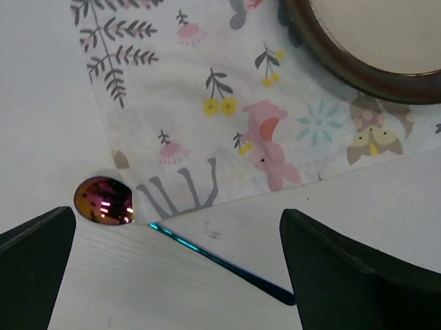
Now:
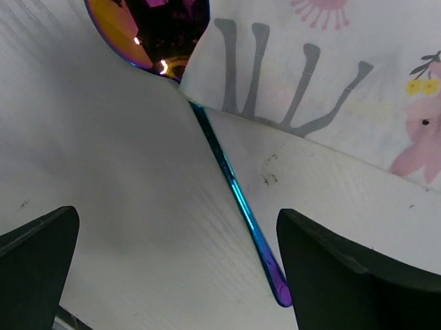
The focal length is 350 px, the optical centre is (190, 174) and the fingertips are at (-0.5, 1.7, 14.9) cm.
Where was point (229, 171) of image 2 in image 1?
[191, 244]
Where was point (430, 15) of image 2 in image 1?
[218, 125]
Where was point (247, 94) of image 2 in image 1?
[168, 206]
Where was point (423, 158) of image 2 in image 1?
[278, 175]
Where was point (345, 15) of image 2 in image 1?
[184, 150]
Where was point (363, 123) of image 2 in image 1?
[235, 180]
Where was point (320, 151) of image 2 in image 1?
[227, 205]
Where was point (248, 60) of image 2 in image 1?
[157, 193]
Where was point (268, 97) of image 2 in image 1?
[179, 201]
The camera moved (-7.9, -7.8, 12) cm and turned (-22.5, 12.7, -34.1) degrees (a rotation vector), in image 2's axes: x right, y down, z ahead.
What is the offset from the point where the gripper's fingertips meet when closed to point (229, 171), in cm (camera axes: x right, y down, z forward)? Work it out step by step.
Match in image 1: (191, 244)
Lens distortion: small
Corrected for the turn = (191, 244) rotated by (22.5, -12.7, 34.1) degrees = (116, 77)
Parallax in x = 116 - 229 = -113 px
Pixels from centre = 116 - 190 = -74 px
Depth = (focal length · move right - pixels from centre · move ahead) / parallax = (350 · (-7.9) - (-74) · 12) / (-113) = (-2765 - (-888)) / (-113) = -1877 / (-113) = 16.6 cm
Right of the camera = (x - centre x) · depth / focal length = (229 - 190) · 16.6 / 350 = 1.8 cm
Down from the camera = (y - centre y) · depth / focal length = (171 - 174) · 16.6 / 350 = -0.1 cm
From the fingertips = (right, down, depth) - fingertips = (1.8, -0.1, 16.6) - (-0.5, 1.7, 14.9) = (2.3, -1.8, 1.7) cm
If I closed now, would that point be between the fingertips? no
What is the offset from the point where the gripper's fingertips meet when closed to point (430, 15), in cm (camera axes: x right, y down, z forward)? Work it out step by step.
Match in image 1: (218, 125)
Lens distortion: small
Corrected for the turn = (218, 125) rotated by (22.5, -12.7, 34.1) degrees = (212, -18)
Parallax in x = 212 - 430 = -218 px
Pixels from centre = 212 - 190 = 22 px
Depth = (focal length · move right - pixels from centre · move ahead) / parallax = (350 · (-7.9) - 22 · 12) / (-218) = (-2765 - 264) / (-218) = -3029 / (-218) = 13.9 cm
Right of the camera ≈ 9.7 cm
Down from the camera ≈ -6.4 cm
From the fingertips = (right, down, depth) - fingertips = (9.7, -6.4, 13.9) - (-0.5, 1.7, 14.9) = (10.2, -8.1, -1.0) cm
If I closed now, would that point be between the fingertips? no
